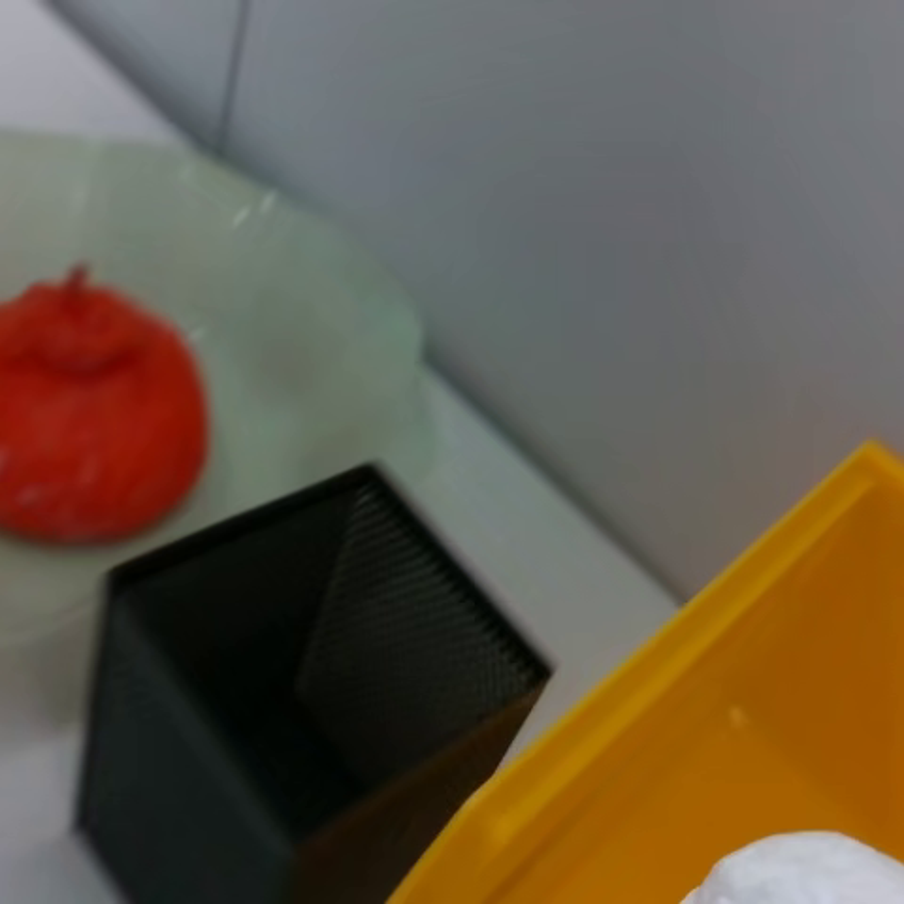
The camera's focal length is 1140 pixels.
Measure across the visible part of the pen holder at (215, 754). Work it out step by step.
Physical size: about 12.2 cm
Edge pixels: (102, 863), (452, 558)
Apparent size = sqrt((452 - 102)^2 + (863 - 558)^2) = 464 px
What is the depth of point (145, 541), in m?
0.37
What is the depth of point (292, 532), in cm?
27.5
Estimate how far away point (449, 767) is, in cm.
23.5
